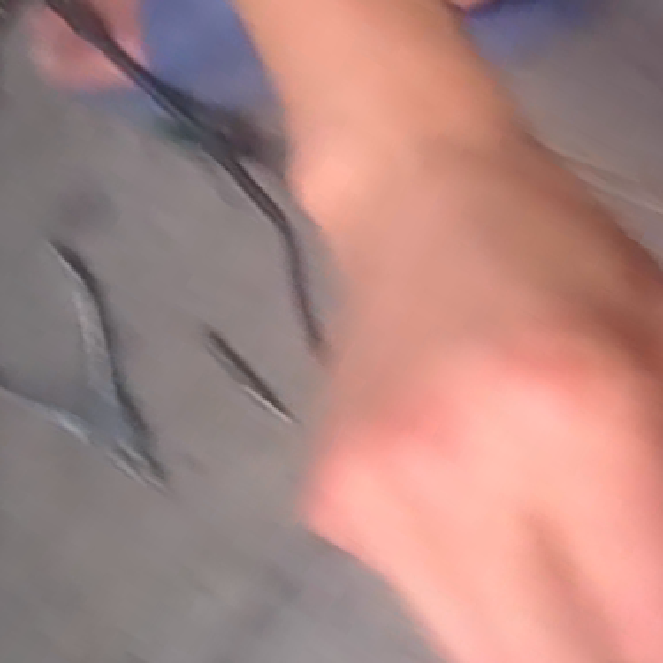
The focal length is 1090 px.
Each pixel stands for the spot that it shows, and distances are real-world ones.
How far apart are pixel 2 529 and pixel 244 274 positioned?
0.519 feet

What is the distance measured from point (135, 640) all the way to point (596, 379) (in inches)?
13.60

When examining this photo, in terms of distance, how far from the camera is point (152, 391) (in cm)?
52.1

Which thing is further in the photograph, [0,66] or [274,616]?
[0,66]

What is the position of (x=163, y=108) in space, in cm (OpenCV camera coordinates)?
(-8.3, -11.2, 55.6)

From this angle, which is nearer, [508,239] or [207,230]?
[508,239]

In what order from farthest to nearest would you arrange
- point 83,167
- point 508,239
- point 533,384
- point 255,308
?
point 83,167 → point 255,308 → point 508,239 → point 533,384

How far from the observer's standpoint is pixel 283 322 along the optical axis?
52.1 cm

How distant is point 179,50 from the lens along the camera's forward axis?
1.795ft

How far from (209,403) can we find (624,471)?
349 mm

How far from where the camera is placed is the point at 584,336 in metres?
0.18

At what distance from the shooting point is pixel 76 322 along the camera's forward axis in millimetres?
537

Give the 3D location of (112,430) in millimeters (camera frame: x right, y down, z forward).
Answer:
(-100, 46, 516)

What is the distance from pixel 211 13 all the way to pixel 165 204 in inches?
3.84

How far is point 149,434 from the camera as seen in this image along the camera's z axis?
1.681 ft

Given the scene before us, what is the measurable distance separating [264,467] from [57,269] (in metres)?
0.15

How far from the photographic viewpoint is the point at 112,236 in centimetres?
56.3

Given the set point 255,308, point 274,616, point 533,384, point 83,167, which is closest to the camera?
point 533,384

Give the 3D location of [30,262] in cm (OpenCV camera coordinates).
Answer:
(-14.8, -3.4, 55.9)

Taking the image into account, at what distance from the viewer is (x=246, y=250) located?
538 millimetres

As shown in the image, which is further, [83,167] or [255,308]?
[83,167]

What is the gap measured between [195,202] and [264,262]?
56mm

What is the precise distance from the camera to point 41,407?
52.0 cm
